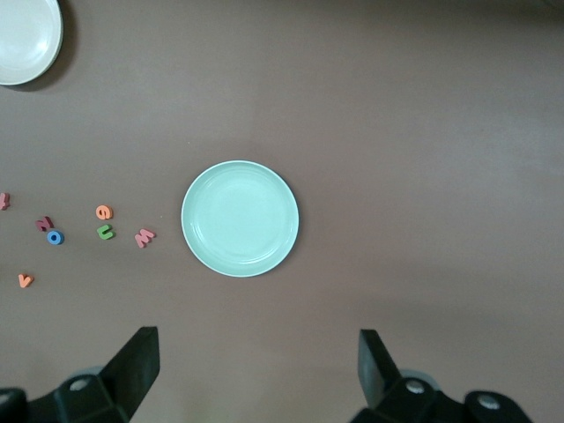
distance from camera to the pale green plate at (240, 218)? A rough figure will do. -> 59 centimetres
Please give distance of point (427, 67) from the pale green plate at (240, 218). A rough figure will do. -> 39 centimetres
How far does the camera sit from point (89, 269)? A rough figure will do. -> 63 centimetres
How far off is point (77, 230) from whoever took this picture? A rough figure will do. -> 62 centimetres
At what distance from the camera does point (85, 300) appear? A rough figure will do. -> 64 centimetres
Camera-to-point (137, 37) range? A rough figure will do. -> 57 centimetres
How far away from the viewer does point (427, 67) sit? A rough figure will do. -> 54 centimetres
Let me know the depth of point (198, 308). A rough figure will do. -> 63 centimetres
